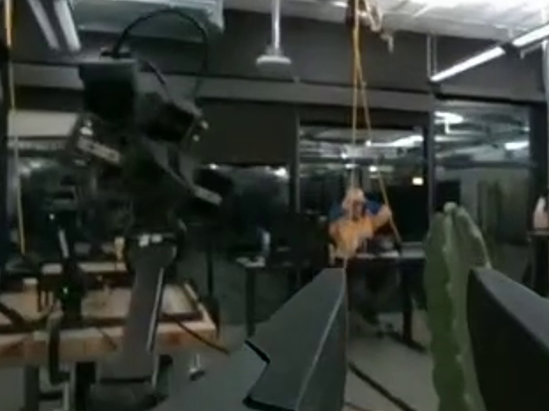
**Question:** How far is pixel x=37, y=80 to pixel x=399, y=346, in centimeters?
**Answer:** 358.7 centimeters

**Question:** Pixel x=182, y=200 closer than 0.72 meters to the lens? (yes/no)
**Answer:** yes

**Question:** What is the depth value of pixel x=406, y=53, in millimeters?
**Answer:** 5405 millimeters

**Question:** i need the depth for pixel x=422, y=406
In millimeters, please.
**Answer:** 3235 millimeters

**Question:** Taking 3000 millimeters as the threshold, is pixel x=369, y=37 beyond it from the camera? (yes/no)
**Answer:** yes

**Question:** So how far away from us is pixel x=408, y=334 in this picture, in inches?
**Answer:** 187.9 inches

